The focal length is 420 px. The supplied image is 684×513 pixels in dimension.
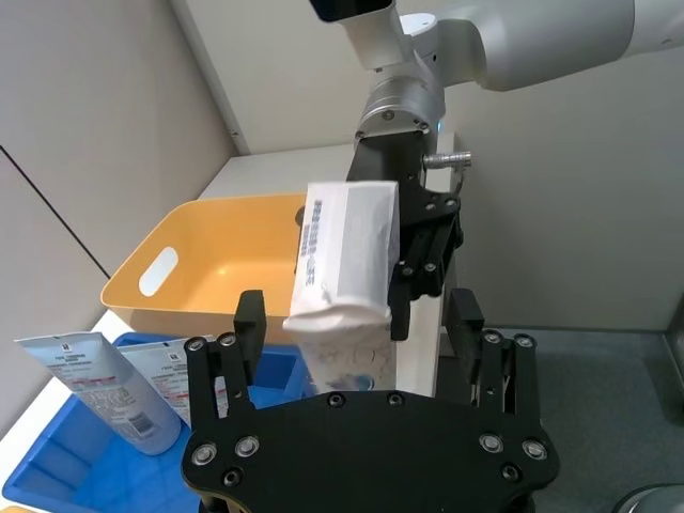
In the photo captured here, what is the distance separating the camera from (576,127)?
0.716m

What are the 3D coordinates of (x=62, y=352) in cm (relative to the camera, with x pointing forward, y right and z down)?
(32.3, -21.7, 7.4)

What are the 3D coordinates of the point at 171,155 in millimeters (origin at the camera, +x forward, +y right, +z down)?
(718, -291, -174)

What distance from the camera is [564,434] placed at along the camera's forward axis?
0.928 metres

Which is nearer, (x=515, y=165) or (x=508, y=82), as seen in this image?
(x=508, y=82)

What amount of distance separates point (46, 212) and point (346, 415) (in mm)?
527

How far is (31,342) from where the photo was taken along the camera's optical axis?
0.319 meters

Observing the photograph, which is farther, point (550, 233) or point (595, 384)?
point (595, 384)

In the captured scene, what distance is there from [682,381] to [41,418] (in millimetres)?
1247

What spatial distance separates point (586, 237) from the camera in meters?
0.865

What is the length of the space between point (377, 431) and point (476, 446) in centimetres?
2.6

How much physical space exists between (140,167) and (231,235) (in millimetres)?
224

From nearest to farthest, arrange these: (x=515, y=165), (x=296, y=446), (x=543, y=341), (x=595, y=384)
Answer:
(x=296, y=446), (x=515, y=165), (x=595, y=384), (x=543, y=341)

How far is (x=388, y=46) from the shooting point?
269 mm

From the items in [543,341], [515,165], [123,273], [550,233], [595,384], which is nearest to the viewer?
[123,273]

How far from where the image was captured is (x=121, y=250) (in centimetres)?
60.7

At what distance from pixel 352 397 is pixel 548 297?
1003 millimetres

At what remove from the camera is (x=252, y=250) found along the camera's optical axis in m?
0.562

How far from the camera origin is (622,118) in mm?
691

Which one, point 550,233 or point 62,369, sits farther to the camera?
point 550,233

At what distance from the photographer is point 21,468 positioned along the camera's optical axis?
0.349 meters

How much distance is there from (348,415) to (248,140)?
0.829m

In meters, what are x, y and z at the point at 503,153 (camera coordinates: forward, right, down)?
(0.772, 0.299, -0.191)
